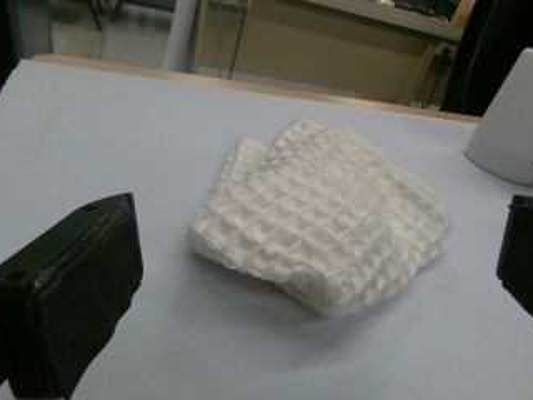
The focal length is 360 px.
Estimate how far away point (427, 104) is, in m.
2.024
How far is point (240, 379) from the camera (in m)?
0.140
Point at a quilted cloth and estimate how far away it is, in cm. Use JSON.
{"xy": [318, 220], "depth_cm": 16.7}
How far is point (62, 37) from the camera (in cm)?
246.4
